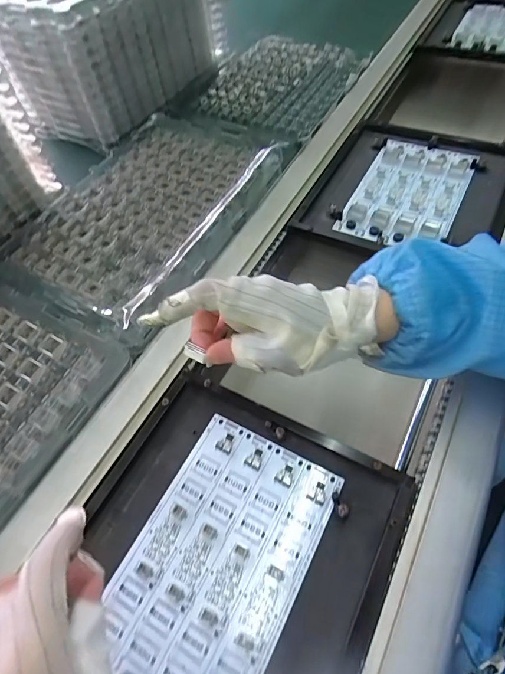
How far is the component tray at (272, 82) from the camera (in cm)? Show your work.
Edge pixels: (197, 110), (369, 56)
Real size ≈ 31.1 cm
Size in pixels = √((369 - 197)² + (110 - 56)²) = 180 px
Focal length ≈ 400 px
Depth = focal length · real size / size in pixels = 400 · 31.1 / 180 = 69.1 cm
